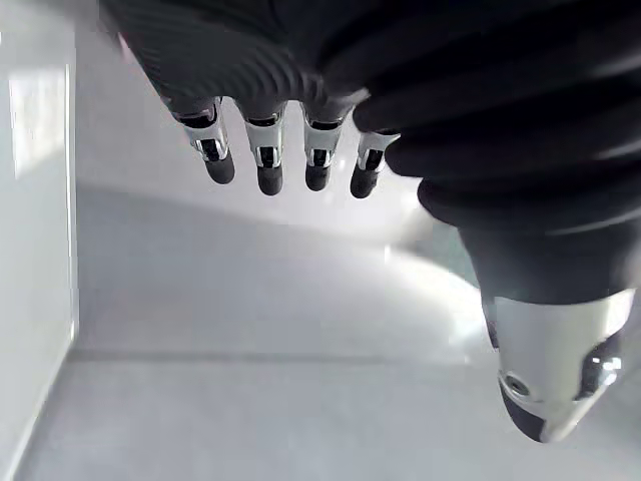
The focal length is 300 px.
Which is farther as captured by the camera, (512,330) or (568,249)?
(512,330)

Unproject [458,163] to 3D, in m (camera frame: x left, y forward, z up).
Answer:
(-0.027, 0.062, 0.018)

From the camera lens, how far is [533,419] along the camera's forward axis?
0.132 metres

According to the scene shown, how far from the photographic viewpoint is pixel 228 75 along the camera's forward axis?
94 millimetres

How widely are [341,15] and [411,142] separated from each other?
30mm

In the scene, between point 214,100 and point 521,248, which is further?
point 214,100

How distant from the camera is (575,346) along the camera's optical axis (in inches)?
3.76

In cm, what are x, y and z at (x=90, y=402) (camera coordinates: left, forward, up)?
(41.2, 53.0, -26.4)

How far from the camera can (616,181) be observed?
0.157ft

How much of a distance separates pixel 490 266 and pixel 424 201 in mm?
24

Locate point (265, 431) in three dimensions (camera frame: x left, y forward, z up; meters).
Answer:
(0.118, 0.578, -0.343)

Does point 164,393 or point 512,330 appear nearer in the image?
point 512,330

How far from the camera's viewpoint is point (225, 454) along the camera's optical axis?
0.524m

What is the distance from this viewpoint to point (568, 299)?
0.075 meters

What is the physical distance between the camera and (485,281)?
0.091 meters

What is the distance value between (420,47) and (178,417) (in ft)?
2.191

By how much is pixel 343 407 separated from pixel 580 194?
2.352ft

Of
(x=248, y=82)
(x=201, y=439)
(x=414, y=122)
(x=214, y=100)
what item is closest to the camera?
(x=414, y=122)

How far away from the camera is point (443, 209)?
78 millimetres

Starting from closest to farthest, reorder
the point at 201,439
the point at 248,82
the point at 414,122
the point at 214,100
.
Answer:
the point at 414,122
the point at 248,82
the point at 214,100
the point at 201,439

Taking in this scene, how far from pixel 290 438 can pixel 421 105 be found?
2.142 ft

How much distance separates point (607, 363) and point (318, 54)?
0.129 meters

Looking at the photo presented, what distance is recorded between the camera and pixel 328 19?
66mm
